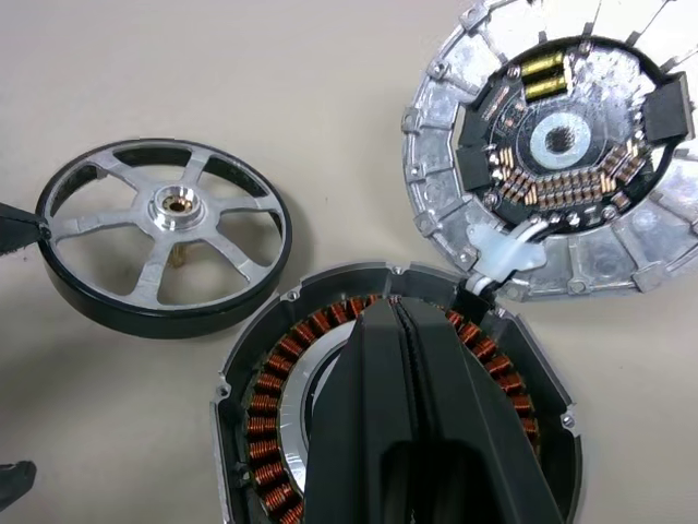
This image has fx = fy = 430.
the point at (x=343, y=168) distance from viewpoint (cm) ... 20.3
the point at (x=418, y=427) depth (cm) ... 6.1
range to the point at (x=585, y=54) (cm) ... 11.5
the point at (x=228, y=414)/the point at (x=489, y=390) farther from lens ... point at (x=228, y=414)
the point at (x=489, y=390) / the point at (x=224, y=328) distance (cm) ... 9.7
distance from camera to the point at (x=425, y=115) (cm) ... 13.5
